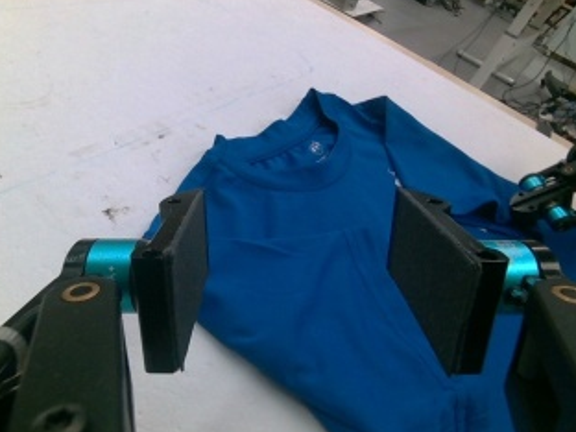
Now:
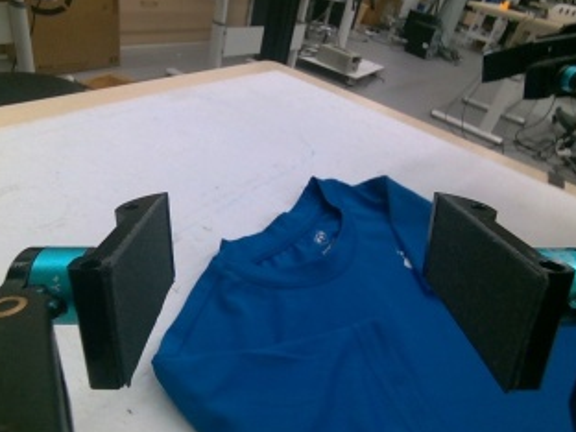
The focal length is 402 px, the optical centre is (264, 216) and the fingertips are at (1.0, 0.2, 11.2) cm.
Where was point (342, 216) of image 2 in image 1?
[338, 131]
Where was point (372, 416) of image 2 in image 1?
[355, 309]
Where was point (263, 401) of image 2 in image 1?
[253, 286]
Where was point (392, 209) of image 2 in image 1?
[388, 131]
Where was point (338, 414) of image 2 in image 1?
[324, 304]
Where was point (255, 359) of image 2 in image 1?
[246, 248]
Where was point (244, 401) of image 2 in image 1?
[235, 284]
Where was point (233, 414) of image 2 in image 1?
[225, 295]
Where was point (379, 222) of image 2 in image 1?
[374, 142]
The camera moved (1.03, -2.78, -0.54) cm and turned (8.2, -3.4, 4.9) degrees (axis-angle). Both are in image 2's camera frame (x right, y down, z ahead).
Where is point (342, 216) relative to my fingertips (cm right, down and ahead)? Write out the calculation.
Match in image 1: (338, 131)
Lens distortion: small
With the camera's turn undone = (338, 131) rotated by (-8.2, 3.4, -4.9) degrees = (356, 182)
Disparity in y = 182 - 216 = -34 px
Pixels from centre = 182 - 216 = -34 px
Depth = (focal length * move down - pixels from centre * move ahead) / disparity = (402 * (-2.78) - (-34) * (-0.54)) / (-34) = (-1117.56 - 18.36) / (-34) = -1135.92 / (-34) = 33.4 cm
Right of the camera = (x - centre x) * depth / focal length = (342 - 264) * 33.4 / 402 = 6.5 cm
Down from the camera = (y - centre y) * depth / focal length = (216 - 216) * 33.4 / 402 = 0.0 cm
Offset = (right, down, depth) - fingertips = (6.5, 0.0, 33.4) - (1.0, 0.2, 11.2) = (5.5, -0.2, 22.2) cm
Is that point where the fingertips would close? no
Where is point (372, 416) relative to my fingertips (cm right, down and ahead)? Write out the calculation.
Match in image 1: (355, 309)
Lens distortion: small
With the camera's turn undone = (355, 309) rotated by (-8.2, 3.4, -4.9) degrees = (396, 364)
Disparity in y = 364 - 416 = -52 px
Pixels from centre = 364 - 216 = 148 px
Depth = (focal length * move down - pixels from centre * move ahead) / disparity = (402 * (-2.78) - 148 * (-0.54)) / (-52) = (-1117.56 - (-79.92)) / (-52) = -1037.64 / (-52) = 20.0 cm
Right of the camera = (x - centre x) * depth / focal length = (372 - 264) * 20.0 / 402 = 5.4 cm
Down from the camera = (y - centre y) * depth / focal length = (416 - 216) * 20.0 / 402 = 10.0 cm
Offset = (right, down, depth) - fingertips = (5.4, 10.0, 20.0) - (1.0, 0.2, 11.2) = (4.4, 9.8, 8.8) cm
Is that point where the fingertips would close? no
